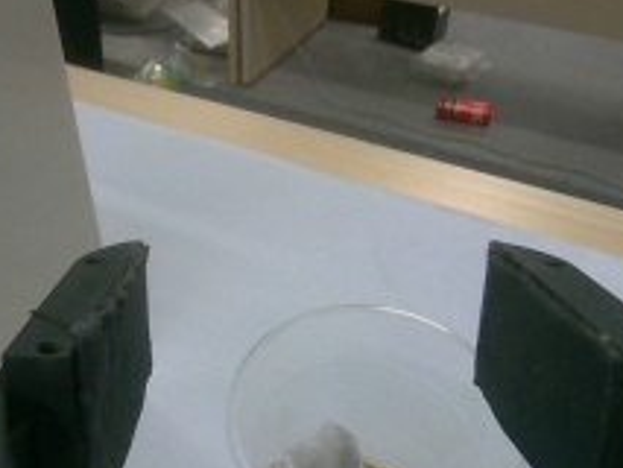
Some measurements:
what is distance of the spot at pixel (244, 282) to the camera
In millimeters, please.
Roughly 316 mm from the viewpoint.
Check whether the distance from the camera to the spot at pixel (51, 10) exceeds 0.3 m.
No
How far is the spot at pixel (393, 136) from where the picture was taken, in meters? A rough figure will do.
Roughly 1.65 m from the viewpoint.
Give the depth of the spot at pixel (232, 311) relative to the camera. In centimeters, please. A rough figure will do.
30 cm.
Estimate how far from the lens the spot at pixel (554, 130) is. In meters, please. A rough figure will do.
About 1.73 m.
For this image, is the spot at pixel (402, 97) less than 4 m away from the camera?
Yes
